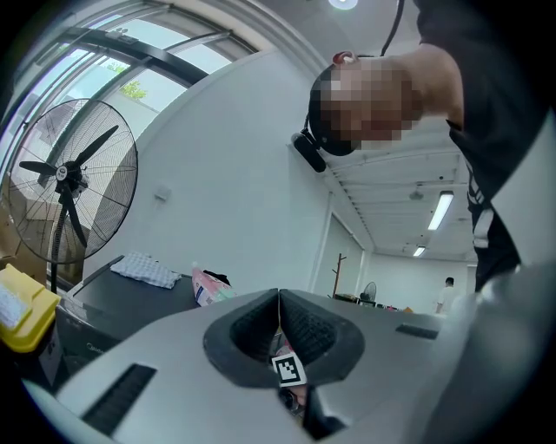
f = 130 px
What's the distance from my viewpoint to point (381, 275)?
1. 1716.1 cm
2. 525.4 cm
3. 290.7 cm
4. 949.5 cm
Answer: 2. 525.4 cm
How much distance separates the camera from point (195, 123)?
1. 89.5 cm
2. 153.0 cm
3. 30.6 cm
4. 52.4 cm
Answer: 1. 89.5 cm
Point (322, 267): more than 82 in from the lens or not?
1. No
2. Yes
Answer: 2. Yes
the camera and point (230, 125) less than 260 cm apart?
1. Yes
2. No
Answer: 1. Yes
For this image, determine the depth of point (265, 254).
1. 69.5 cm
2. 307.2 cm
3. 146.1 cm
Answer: 3. 146.1 cm
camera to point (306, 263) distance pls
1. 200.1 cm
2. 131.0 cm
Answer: 1. 200.1 cm
